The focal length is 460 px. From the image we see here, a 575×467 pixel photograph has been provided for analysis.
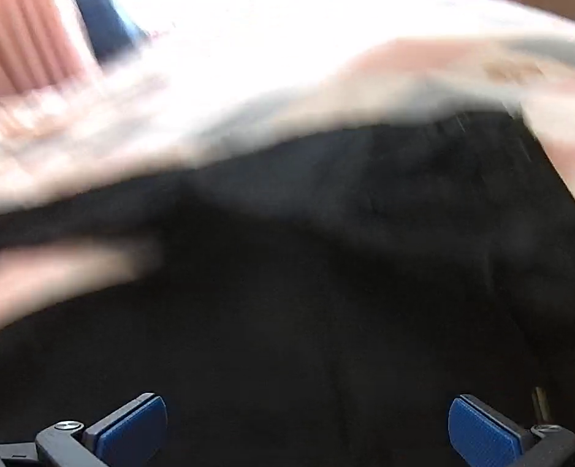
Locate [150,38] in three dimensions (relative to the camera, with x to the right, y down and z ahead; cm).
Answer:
(-76.2, -110.7, 230.4)

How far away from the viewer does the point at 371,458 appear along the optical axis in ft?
0.535

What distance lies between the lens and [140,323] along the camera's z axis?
0.914ft

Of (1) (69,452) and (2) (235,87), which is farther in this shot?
(2) (235,87)

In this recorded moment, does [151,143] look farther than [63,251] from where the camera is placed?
Yes

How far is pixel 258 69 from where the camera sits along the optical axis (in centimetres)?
79.7

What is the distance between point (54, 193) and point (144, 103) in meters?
0.342

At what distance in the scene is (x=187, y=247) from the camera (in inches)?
12.23

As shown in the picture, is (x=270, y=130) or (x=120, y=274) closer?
(x=120, y=274)

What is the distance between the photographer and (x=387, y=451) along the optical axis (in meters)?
0.164

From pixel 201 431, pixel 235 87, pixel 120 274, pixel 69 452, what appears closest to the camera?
pixel 69 452

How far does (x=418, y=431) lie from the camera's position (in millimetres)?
169

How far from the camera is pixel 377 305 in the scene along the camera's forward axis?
0.706 ft

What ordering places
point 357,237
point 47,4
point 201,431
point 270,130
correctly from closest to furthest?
point 201,431 < point 357,237 < point 270,130 < point 47,4

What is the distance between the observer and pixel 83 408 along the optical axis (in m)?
0.233

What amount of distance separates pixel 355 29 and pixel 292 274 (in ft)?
2.694

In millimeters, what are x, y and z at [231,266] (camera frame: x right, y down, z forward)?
(-34, 20, 276)

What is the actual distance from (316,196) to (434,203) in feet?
0.249

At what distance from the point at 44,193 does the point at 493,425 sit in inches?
26.41

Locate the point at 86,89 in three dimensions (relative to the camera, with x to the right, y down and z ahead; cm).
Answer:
(-56.0, -41.9, 115.0)

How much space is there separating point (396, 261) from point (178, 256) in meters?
0.156

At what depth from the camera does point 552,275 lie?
0.190 m

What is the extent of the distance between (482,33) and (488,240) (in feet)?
1.726
